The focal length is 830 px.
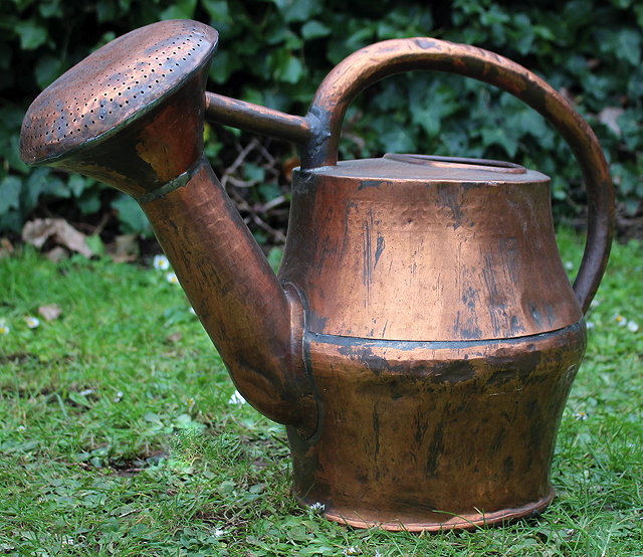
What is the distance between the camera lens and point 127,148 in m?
1.35

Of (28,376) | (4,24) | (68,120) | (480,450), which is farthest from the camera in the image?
(4,24)

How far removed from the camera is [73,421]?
2.14 meters

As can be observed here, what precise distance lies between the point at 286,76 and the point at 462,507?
2.49m

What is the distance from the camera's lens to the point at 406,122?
383cm

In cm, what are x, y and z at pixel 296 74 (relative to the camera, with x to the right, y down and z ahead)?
(-11, -89, 364)

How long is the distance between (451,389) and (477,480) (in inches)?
8.2

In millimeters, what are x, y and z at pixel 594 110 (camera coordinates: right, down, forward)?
(1322, -815, 4023)

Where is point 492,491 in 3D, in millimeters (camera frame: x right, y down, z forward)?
(326, 405, 1581)

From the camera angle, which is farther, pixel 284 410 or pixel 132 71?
pixel 284 410

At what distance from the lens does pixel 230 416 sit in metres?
2.16

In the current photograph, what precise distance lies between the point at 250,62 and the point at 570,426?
230 cm

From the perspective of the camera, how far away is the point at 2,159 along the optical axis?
366 cm

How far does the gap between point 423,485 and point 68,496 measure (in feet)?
2.47

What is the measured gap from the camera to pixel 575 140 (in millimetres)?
1766

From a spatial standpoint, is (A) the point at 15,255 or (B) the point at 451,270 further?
(A) the point at 15,255

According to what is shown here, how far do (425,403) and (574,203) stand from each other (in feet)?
9.54

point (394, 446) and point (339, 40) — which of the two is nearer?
point (394, 446)

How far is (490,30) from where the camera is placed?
3.70m

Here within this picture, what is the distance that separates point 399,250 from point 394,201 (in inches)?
3.5

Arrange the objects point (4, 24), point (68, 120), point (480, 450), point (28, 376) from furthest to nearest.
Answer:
point (4, 24), point (28, 376), point (480, 450), point (68, 120)

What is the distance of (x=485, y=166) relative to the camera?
5.60 feet

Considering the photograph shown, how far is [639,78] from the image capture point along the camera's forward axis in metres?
4.01
